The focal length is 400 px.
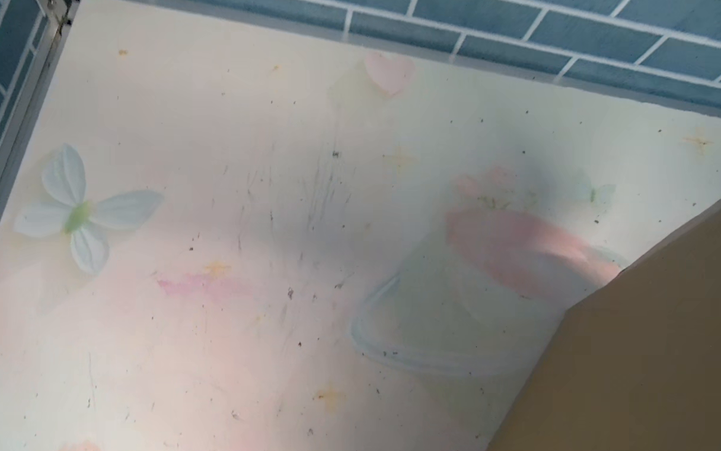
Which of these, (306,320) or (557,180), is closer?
(306,320)

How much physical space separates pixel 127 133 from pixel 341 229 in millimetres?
214

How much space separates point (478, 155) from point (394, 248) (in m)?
0.132

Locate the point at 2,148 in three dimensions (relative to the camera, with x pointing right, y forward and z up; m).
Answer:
(-0.360, 0.374, 0.074)

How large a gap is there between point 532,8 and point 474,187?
181mm

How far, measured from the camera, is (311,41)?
442 millimetres

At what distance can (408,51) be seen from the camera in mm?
467

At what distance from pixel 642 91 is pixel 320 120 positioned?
387 millimetres

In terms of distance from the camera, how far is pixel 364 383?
1.034ft

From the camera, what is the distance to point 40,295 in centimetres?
28.9

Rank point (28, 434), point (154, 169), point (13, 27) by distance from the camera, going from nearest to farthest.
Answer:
point (28, 434)
point (154, 169)
point (13, 27)

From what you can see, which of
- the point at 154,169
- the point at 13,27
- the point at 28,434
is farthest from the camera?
the point at 13,27

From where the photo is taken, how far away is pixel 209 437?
27.4 centimetres

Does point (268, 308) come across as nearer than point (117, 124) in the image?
Yes

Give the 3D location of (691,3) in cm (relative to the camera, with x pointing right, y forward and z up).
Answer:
(29.8, 44.4, 18.4)

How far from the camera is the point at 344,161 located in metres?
0.394

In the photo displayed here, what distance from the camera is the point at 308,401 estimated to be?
300mm

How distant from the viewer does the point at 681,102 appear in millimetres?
534

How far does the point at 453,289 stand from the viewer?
0.365 meters

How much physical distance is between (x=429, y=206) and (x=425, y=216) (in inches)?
0.43

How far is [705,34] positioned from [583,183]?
17.9 cm

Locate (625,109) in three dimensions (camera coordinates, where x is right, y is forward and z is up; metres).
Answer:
(0.278, 0.490, 0.110)

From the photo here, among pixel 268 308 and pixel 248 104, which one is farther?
pixel 248 104
